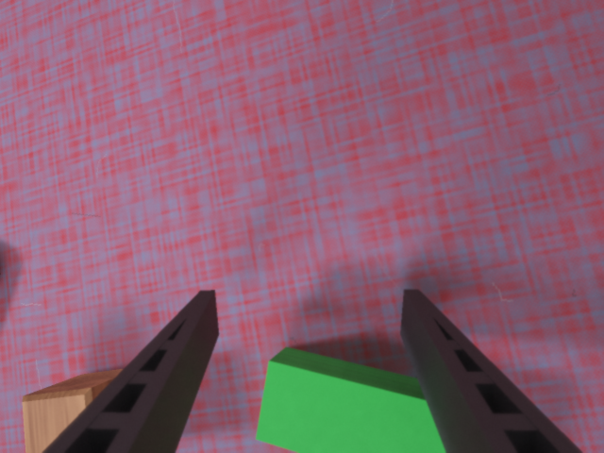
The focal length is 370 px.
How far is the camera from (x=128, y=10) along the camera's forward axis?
0.148 metres

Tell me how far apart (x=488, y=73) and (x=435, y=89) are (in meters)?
0.016

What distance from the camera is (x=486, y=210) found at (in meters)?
0.110

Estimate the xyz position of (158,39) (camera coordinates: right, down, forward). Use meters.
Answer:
(-0.056, -0.072, 0.143)

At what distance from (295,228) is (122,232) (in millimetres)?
67

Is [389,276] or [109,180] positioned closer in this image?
[389,276]

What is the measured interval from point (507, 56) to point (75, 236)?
0.537ft

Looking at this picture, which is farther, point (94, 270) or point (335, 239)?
point (94, 270)

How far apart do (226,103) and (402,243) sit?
7.9 cm

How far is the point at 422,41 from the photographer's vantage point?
0.391 feet

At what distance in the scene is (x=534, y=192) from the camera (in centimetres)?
10.8

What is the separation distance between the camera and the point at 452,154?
0.114 meters

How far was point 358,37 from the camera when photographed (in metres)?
0.124

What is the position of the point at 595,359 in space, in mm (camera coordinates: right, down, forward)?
(80, 36, 101)

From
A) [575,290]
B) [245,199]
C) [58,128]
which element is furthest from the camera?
[58,128]

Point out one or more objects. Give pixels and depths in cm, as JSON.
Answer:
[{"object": "block", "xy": [343, 408], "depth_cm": 9.8}]

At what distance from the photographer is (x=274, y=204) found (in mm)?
126

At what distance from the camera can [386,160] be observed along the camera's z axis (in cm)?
11.9
